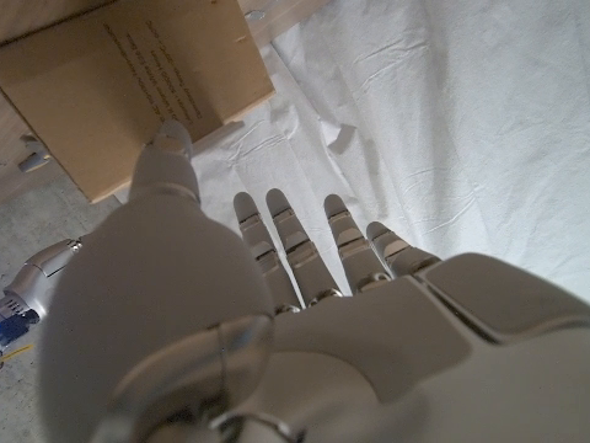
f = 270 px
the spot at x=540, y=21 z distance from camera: 507 mm.
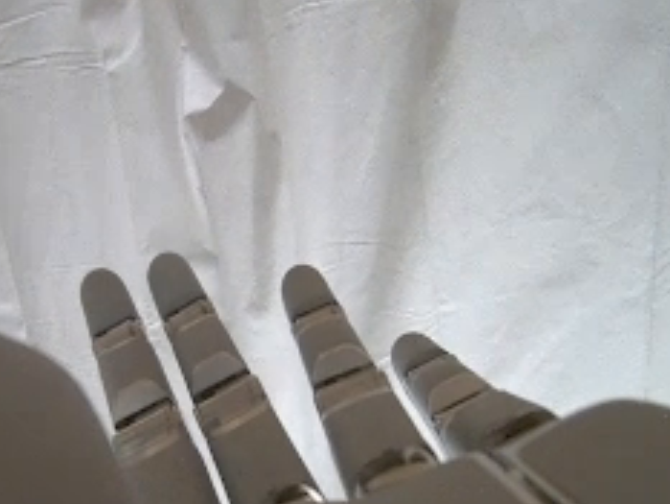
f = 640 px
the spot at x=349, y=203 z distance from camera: 765 mm.
